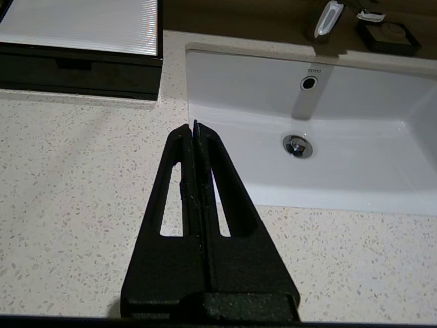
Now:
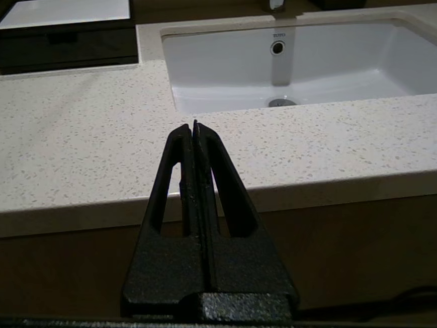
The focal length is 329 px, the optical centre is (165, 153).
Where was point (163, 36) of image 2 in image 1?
[187, 50]
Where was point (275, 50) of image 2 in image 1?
[306, 85]
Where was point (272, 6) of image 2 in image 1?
[316, 35]
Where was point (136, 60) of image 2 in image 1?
[154, 97]
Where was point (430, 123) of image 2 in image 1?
out of view
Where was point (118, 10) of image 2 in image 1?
[143, 35]
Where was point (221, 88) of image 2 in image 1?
[237, 112]
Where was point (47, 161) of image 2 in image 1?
[41, 253]
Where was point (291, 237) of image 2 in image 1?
out of view
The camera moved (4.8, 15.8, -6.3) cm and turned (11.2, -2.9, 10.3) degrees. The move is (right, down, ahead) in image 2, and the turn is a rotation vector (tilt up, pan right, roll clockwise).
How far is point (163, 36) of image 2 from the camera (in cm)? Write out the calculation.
Match in image 1: (187, 50)
Lens distortion: small
With the camera's turn undone = (187, 50) rotated by (-11.2, 2.9, -10.3) degrees = (190, 113)
Disparity in y = 113 - 36 = 77 px
Pixels from centre = 113 - 153 = -40 px
Depth = (focal length * move down - pixels from centre * move ahead) / disparity = (329 * 15.8 - (-40) * (-6.3)) / 77 = (5198.2 - 252) / 77 = 4946.2 / 77 = 64.2 cm
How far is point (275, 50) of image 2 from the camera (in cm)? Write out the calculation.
Match in image 1: (306, 85)
Lens distortion: small
With the camera's turn undone = (306, 85) rotated by (-11.2, 2.9, -10.3) degrees = (313, 124)
Disparity in y = 124 - 50 = 74 px
Pixels from centre = 124 - 153 = -29 px
Depth = (focal length * move down - pixels from centre * move ahead) / disparity = (329 * 15.8 - (-29) * (-6.3)) / 74 = (5198.2 - 182.7) / 74 = 5015.5 / 74 = 67.8 cm
